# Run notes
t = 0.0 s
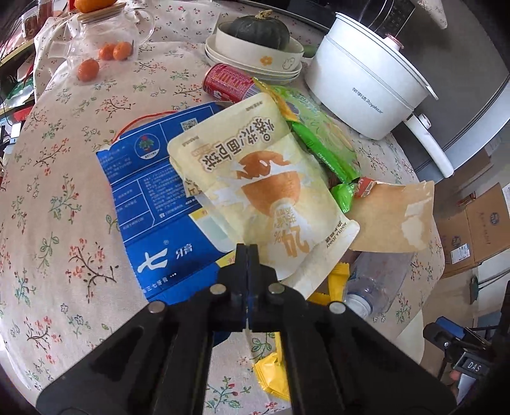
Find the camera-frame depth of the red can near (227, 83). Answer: 0.204 metres
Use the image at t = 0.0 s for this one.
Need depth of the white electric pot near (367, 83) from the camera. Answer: 0.216 metres
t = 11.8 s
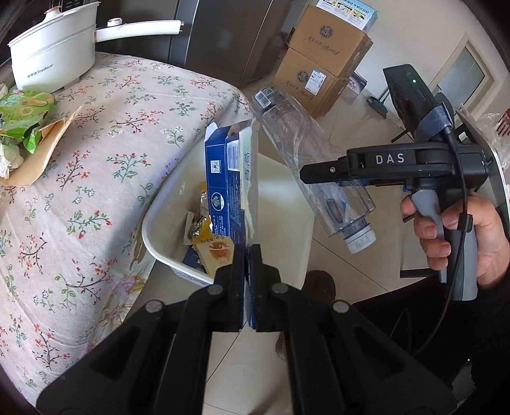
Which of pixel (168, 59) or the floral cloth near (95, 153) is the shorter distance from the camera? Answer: the floral cloth near (95, 153)
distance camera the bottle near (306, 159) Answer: 0.195 metres
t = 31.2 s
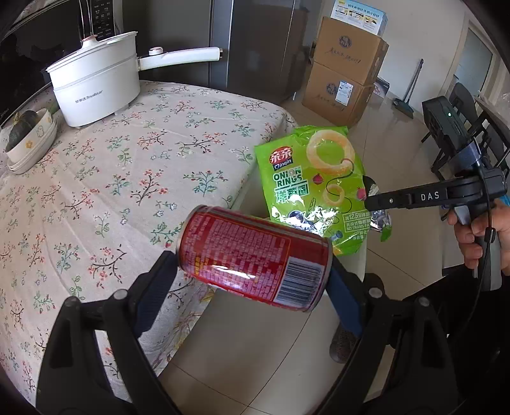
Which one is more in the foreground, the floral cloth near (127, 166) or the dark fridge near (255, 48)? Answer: the floral cloth
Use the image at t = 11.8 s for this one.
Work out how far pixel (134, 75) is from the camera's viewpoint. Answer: 0.285 metres
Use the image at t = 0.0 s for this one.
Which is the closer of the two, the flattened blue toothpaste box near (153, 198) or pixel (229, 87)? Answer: the flattened blue toothpaste box near (153, 198)
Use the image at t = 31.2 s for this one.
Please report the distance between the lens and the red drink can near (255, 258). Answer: 0.097 metres
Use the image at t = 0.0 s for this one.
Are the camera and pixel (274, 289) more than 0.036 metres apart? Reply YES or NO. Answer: YES
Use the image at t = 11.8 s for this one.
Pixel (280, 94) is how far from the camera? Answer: 0.225 metres
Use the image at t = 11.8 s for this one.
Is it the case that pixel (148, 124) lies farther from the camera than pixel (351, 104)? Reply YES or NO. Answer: NO
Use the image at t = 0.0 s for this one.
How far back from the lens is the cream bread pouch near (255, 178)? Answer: 0.133 metres
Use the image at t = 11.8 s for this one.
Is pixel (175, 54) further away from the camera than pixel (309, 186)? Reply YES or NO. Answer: YES
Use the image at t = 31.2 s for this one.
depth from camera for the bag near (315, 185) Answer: 0.231 metres
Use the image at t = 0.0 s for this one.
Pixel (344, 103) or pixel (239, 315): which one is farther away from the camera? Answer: pixel (344, 103)
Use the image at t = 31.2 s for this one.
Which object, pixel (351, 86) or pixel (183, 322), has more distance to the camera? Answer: pixel (351, 86)
